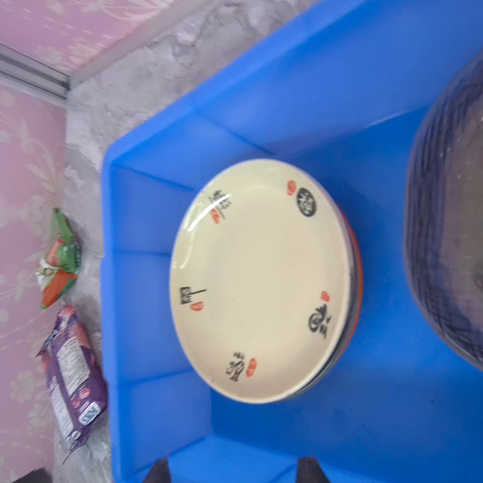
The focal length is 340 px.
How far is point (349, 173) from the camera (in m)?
0.230
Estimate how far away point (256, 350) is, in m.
0.248
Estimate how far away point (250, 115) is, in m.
0.202
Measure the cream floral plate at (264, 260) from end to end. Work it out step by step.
Real size ≈ 15.2 cm
Edges: (262, 160), (262, 402)
Size in pixels = 402 - 160 = 242 px
